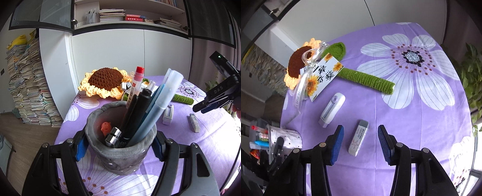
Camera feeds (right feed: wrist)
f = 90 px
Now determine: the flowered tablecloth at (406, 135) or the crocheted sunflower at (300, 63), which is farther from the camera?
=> The crocheted sunflower
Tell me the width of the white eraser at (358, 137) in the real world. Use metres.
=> Around 0.018 m
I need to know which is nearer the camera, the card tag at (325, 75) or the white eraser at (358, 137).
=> The white eraser
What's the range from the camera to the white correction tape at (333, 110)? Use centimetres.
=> Around 17.4 cm
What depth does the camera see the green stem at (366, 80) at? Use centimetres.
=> Around 16.1 cm
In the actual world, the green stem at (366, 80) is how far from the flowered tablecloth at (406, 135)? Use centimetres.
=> Around 11.7 cm
